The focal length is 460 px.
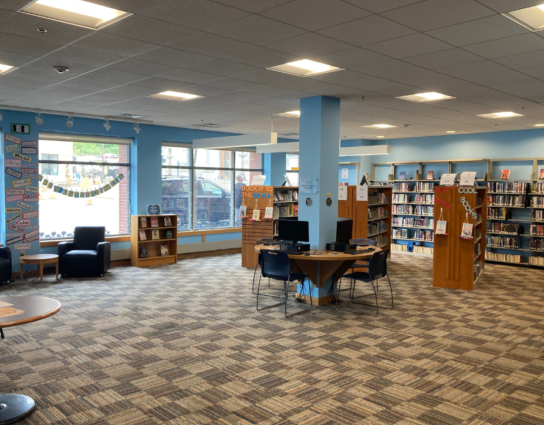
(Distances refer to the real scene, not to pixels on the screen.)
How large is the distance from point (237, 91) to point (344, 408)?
16.3 feet

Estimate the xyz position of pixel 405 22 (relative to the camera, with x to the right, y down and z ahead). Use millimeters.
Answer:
(1163, -1650, 3989)

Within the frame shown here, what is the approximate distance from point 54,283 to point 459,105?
812 cm

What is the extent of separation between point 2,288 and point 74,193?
2.90 metres

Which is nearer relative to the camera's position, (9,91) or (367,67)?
(367,67)

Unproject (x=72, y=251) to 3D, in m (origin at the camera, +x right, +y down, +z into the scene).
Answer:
(-4.07, 0.80, 9.35)

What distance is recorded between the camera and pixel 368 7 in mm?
3678

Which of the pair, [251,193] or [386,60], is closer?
[386,60]

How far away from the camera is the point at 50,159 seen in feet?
33.0

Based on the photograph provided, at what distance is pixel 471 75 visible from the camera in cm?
586

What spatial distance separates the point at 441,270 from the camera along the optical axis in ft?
28.2

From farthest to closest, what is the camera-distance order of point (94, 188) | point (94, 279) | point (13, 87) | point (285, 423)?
1. point (94, 188)
2. point (94, 279)
3. point (13, 87)
4. point (285, 423)

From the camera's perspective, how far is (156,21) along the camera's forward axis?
4.06 m

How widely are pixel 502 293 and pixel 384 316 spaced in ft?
9.71

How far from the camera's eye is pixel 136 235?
10.5 m

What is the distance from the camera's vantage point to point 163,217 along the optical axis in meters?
11.1

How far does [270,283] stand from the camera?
8.77m

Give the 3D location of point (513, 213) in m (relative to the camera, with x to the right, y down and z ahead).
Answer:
(6.15, 0.04, 11.64)

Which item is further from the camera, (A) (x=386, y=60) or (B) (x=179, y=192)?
(B) (x=179, y=192)

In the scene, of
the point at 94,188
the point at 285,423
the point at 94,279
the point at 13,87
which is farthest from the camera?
the point at 94,188

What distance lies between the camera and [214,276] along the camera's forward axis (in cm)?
946

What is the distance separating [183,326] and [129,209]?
6066 millimetres

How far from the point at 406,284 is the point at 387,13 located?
617cm
